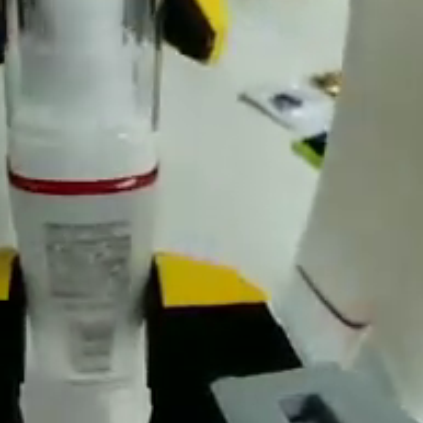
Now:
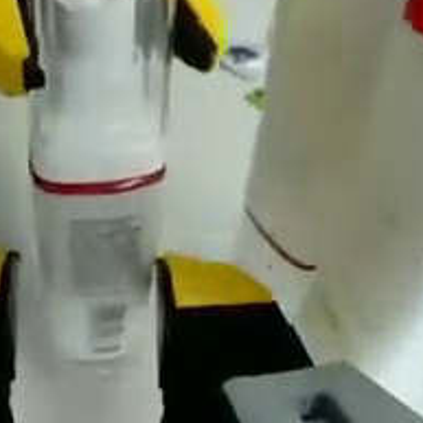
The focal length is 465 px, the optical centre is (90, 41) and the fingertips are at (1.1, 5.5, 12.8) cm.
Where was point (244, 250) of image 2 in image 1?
[292, 304]
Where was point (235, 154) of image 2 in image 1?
[289, 215]
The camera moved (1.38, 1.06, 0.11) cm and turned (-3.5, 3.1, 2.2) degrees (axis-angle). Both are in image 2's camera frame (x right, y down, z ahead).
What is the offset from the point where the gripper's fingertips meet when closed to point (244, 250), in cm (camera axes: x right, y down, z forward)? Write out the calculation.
In image 1: (292, 304)
Lens distortion: too large to triangulate
Depth by eye ≈ 14.7 cm
Right of the camera ≈ 5.5 cm
Down from the camera ≈ 7.5 cm
From the fingertips = (right, down, depth) - fingertips = (5.5, 7.5, 14.7) - (1.1, 5.5, 12.8) = (4.4, 2.0, 1.9) cm
Between the fingers? no
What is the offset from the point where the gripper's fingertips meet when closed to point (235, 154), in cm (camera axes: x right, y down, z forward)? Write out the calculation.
In image 1: (289, 215)
Lens distortion: too large to triangulate
Depth by eye ≈ 22.7 cm
Right of the camera ≈ 7.5 cm
Down from the camera ≈ 5.8 cm
From the fingertips = (right, down, depth) - fingertips = (7.5, 5.8, 22.7) - (1.1, 5.5, 12.8) = (6.4, 0.3, 9.9) cm
Between the fingers? no
